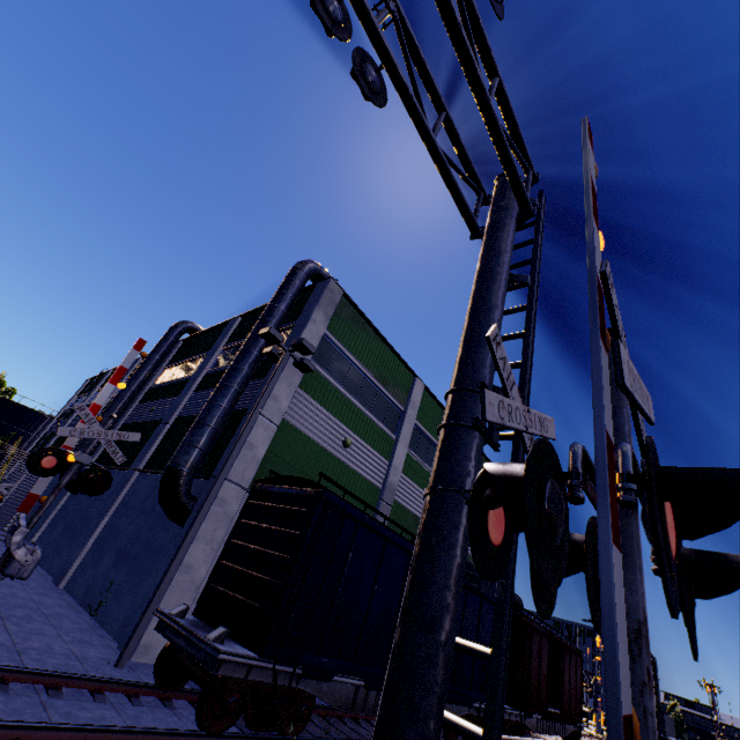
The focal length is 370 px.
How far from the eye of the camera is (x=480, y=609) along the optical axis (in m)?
14.0

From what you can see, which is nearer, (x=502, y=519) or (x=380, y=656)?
(x=502, y=519)

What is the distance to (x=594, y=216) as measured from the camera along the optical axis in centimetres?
314

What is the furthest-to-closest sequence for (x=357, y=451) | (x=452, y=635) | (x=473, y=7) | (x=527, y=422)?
1. (x=357, y=451)
2. (x=473, y=7)
3. (x=527, y=422)
4. (x=452, y=635)

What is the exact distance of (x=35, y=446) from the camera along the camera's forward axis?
37.6 m

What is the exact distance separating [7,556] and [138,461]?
936cm

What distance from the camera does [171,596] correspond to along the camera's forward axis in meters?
10.5

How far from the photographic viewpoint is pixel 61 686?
22.1 feet

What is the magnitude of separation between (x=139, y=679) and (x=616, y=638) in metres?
11.2

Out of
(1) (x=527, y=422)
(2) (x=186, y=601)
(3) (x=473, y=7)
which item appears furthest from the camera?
(2) (x=186, y=601)

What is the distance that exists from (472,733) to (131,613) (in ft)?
41.0

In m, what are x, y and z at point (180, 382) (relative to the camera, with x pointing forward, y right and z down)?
(22.03, -11.26, 0.72)

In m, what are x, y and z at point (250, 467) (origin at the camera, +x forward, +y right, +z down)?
(12.92, -4.18, 3.41)

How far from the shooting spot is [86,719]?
6121 millimetres

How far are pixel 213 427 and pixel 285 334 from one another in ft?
19.4

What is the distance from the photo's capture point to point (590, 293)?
266cm

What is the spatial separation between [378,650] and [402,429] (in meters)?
11.4

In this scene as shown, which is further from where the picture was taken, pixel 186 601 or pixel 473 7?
pixel 186 601

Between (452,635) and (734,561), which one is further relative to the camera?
(452,635)

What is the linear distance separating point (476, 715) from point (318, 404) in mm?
12768

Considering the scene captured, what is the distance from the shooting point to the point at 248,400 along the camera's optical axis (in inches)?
598

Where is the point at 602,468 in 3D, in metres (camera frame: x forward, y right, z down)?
(2.01, 1.26, 0.54)

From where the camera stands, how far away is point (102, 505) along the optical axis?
57.6ft
